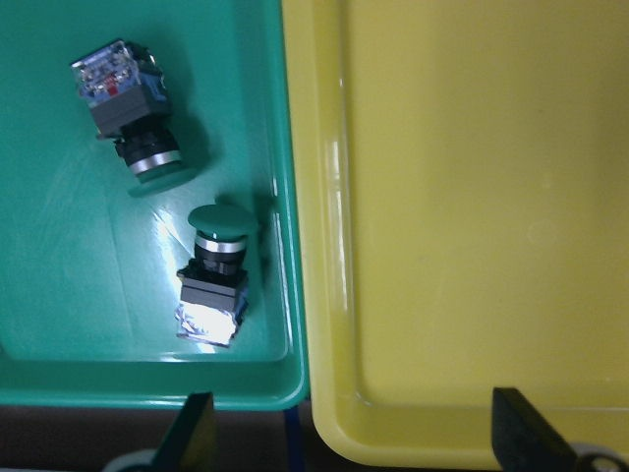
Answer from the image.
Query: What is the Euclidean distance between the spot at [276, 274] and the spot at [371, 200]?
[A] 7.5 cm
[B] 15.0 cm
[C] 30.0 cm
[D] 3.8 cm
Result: [A]
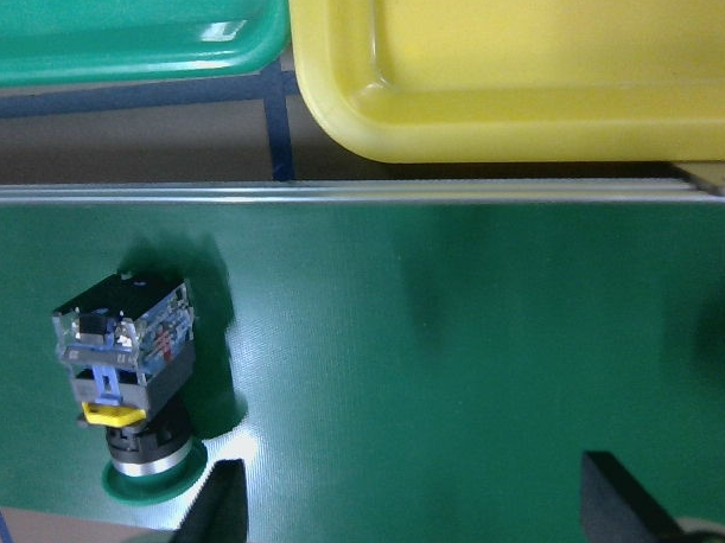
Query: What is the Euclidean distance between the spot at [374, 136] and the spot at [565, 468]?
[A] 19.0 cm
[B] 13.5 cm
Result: [B]
